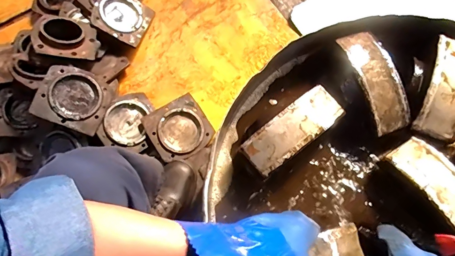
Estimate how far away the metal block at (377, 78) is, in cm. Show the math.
Edges: (356, 33), (399, 128)
True size ≈ 15.9 cm
Apparent size = √((399 − 356)² + (128 − 33)²) = 104 px
Focal length ≈ 330 px
Distance from the camera = focal length × true size / apparent size = 330 × 15.9 / 104 = 50.5 cm
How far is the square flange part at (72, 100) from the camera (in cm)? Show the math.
Edges: (39, 85), (105, 112)
True size ≈ 18.1 cm
Apparent size = √((105 − 39)² + (112 − 85)²) = 71 px
Distance from the camera = focal length × true size / apparent size = 330 × 18.1 / 71 = 84.1 cm
